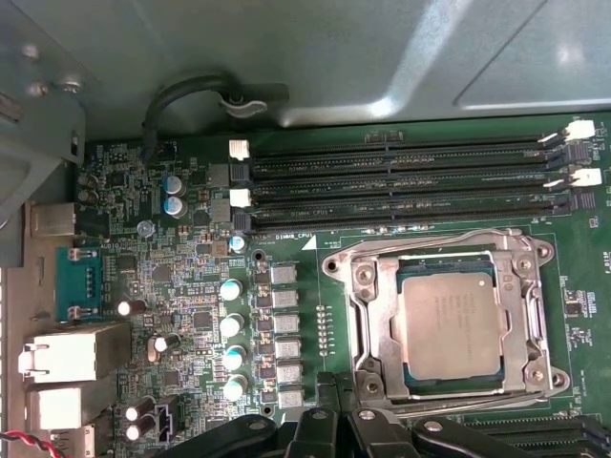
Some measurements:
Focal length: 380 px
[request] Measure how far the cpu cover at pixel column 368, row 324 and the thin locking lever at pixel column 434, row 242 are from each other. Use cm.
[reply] 4.6 centimetres
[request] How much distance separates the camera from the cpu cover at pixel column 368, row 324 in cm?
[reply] 15.9 centimetres
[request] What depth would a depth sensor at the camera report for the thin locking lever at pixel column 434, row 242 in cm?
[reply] 16.3 centimetres
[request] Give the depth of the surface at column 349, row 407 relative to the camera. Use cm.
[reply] 11.3 centimetres
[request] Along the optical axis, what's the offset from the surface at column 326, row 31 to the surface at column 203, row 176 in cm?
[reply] 5.7 centimetres
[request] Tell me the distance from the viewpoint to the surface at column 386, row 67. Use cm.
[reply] 13.5 centimetres
